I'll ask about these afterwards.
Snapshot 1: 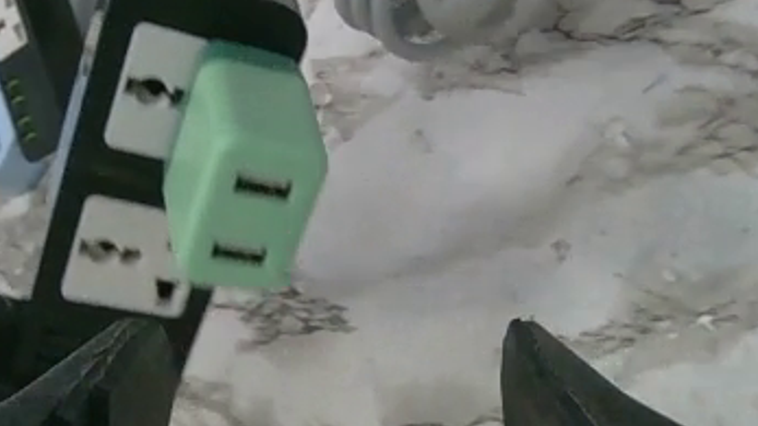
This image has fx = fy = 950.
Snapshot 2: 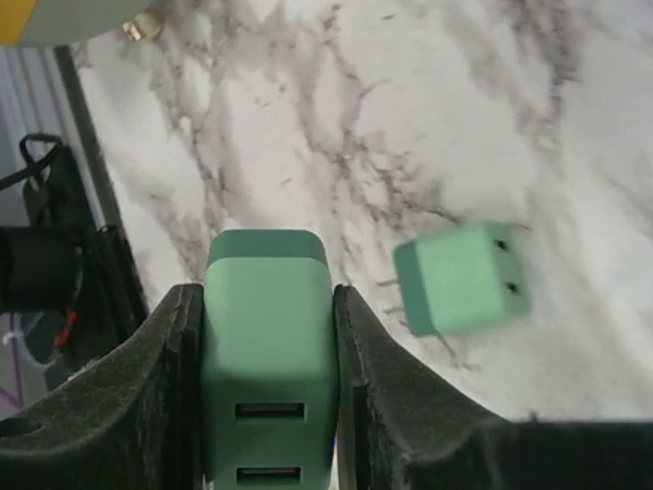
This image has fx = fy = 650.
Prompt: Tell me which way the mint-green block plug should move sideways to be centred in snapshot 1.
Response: right

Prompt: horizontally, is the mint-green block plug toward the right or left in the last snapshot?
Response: right

